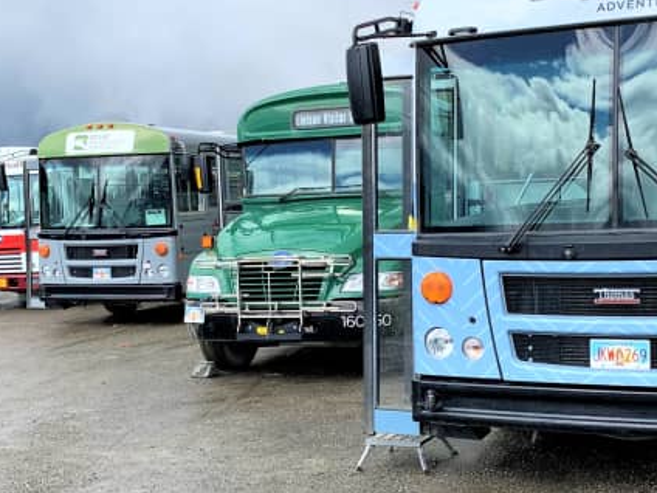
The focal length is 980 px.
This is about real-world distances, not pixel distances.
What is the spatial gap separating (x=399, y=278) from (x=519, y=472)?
150 centimetres

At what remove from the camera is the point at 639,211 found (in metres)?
5.43

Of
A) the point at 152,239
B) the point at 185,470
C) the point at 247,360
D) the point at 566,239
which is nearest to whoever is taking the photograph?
the point at 566,239

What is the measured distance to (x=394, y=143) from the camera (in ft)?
29.6

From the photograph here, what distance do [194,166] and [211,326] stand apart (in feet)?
18.7

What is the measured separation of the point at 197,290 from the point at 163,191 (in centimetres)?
550

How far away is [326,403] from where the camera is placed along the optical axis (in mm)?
8855

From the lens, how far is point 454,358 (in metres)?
5.82

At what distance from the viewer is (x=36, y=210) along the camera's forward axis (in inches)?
730

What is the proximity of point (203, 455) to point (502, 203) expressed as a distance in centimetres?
295

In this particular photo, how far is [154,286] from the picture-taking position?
581 inches

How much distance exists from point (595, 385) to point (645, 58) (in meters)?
1.84

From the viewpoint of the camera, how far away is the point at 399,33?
20.1 feet

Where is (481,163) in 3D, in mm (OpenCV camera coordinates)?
(903, -491, 5816)

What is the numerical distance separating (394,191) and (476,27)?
2.34 metres

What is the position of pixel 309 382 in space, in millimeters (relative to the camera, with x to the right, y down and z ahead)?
(-199, 1385, 10063)

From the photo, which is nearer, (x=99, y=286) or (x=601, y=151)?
(x=601, y=151)

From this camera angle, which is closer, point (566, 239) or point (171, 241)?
point (566, 239)

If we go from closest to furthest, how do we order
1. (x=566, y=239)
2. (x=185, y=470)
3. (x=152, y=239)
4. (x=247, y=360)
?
(x=566, y=239)
(x=185, y=470)
(x=247, y=360)
(x=152, y=239)

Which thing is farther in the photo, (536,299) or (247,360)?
(247,360)

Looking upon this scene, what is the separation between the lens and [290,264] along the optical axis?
31.2 feet

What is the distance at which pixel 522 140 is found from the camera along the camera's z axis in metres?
5.72

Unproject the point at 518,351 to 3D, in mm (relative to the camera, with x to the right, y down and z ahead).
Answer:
(1088, 599, 5660)
